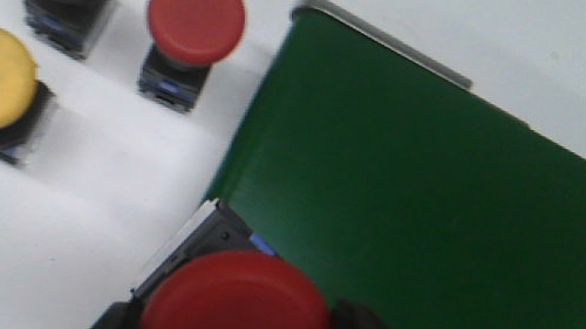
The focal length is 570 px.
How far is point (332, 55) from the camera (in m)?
0.23
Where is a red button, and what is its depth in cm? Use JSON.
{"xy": [195, 11], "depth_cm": 21.9}
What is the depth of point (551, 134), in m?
0.33
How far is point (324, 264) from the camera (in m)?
0.23
